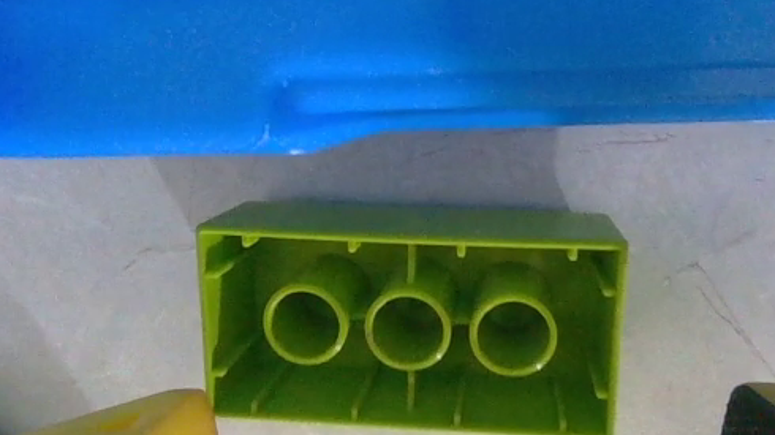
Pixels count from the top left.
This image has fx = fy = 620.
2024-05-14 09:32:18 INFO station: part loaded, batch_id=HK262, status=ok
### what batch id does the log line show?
the batch id in the log is HK262.

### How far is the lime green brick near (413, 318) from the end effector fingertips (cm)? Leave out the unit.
2.0

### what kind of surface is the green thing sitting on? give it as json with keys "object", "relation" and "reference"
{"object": "green thing", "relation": "on", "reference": "light grey surface"}

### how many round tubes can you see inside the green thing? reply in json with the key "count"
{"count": 3}

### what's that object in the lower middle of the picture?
an upturned toy building brick

